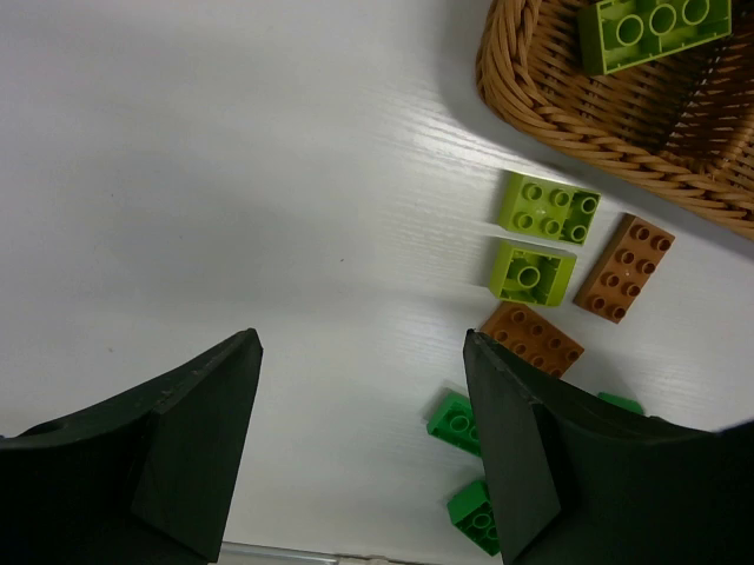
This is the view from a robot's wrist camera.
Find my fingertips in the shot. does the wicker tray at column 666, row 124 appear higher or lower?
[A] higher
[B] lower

A

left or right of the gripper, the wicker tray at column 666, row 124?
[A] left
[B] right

B

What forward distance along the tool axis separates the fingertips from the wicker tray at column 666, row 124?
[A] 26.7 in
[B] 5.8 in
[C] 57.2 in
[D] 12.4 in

B

